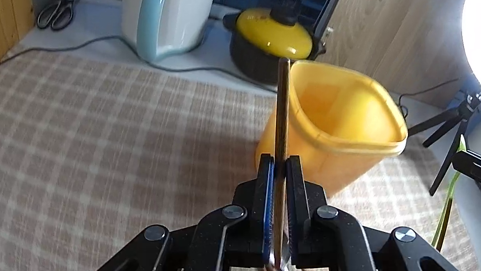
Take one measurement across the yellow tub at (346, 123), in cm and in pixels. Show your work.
True span ≈ 13.8 cm
Opposite edges: (300, 61), (367, 170)
Span in the image = sqrt((367 - 300)^2 + (170 - 61)^2) = 128 px
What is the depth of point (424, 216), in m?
0.358
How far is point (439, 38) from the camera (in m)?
0.555
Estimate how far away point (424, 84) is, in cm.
64.4
